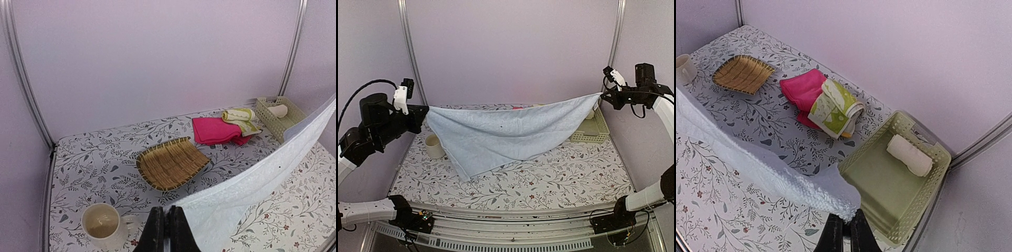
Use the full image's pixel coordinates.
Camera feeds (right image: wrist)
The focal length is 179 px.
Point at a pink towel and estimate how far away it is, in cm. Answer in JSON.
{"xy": [802, 92], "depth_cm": 52.6}
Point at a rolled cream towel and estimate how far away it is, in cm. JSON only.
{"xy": [909, 155], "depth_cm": 44.2}
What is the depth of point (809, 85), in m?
0.542
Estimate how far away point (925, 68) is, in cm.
42.3
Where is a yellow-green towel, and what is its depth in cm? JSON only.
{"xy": [833, 107], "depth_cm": 49.3}
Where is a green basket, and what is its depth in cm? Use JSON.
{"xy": [923, 204], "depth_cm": 34.6}
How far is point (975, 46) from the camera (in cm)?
30.1
